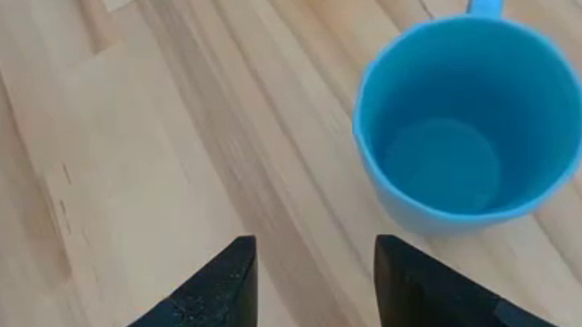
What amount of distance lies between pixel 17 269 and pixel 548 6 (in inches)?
14.67

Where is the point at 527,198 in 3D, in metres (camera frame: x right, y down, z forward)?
(0.095, 0.014, 0.204)

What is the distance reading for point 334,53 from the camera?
325 millimetres

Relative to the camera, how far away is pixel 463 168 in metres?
0.284

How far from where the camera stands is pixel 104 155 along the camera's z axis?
1.080 feet

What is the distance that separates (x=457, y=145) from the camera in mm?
288

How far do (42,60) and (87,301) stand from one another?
0.180 meters

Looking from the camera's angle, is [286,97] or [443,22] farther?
[286,97]

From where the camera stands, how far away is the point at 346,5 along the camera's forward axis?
33.4 cm

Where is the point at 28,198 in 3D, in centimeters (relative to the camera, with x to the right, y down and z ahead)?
(-17.6, 2.3, 32.9)

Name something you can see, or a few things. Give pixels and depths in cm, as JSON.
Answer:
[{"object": "blue mug", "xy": [473, 119], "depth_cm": 27.8}]

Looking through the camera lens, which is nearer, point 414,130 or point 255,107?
point 414,130

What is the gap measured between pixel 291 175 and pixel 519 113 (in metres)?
0.130

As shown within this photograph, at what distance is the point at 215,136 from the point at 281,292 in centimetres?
10.7

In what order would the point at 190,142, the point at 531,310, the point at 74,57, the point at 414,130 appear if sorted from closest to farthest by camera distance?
the point at 531,310 → the point at 414,130 → the point at 190,142 → the point at 74,57

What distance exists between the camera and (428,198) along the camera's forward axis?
28.4cm

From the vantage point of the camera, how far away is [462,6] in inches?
12.62

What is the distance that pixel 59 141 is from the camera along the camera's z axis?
33.8 cm
